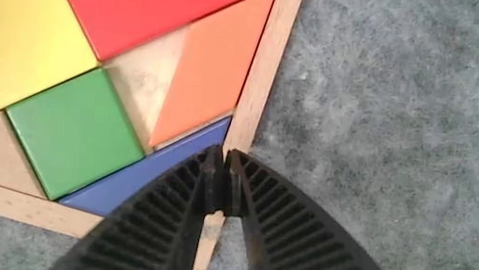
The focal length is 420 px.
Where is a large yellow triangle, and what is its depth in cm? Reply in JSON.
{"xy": [15, 42], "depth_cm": 14.6}
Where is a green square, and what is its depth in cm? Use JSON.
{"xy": [73, 129], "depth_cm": 14.9}
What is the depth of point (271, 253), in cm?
8.9
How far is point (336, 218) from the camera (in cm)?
17.5
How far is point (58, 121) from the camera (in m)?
0.15
